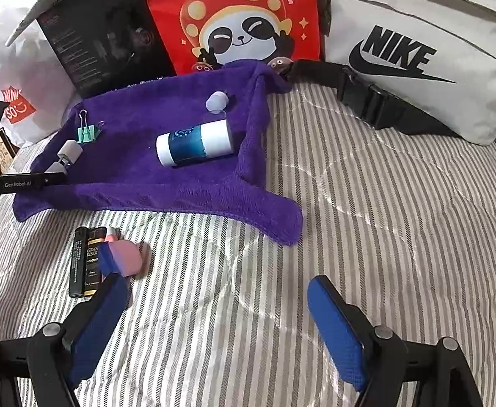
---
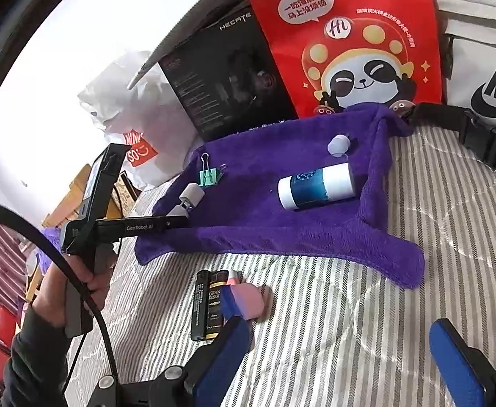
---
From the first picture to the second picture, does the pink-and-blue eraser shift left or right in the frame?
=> right
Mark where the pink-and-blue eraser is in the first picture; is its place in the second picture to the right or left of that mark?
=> right
